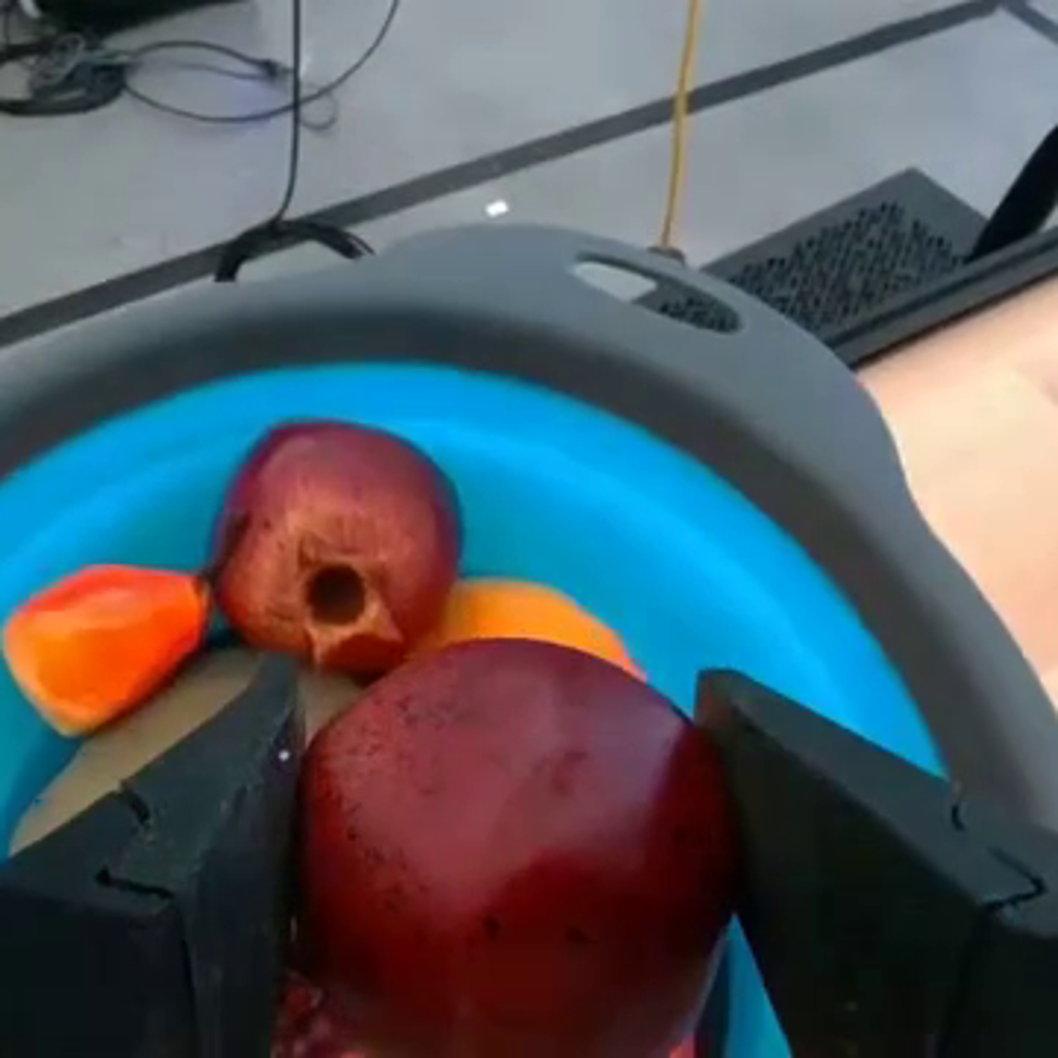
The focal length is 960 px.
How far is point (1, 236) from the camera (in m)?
1.708
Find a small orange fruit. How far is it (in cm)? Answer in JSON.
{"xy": [501, 606], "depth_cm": 18.5}
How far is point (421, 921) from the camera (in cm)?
8.1
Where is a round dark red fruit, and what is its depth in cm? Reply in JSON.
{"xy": [518, 865], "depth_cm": 8.1}
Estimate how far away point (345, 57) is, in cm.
207.3
